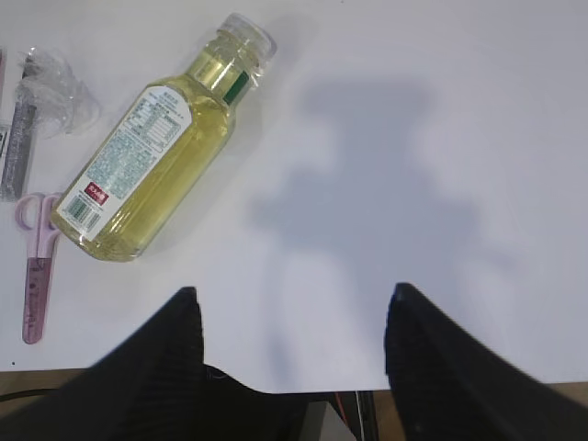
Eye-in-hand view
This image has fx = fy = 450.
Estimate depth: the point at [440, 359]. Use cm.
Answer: About 8.3 cm
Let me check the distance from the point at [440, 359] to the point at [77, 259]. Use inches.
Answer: About 14.3 in
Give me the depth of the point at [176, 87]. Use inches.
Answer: About 12.6 in
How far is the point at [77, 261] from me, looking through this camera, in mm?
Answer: About 379 mm
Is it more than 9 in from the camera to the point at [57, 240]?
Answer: Yes
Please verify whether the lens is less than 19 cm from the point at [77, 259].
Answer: No
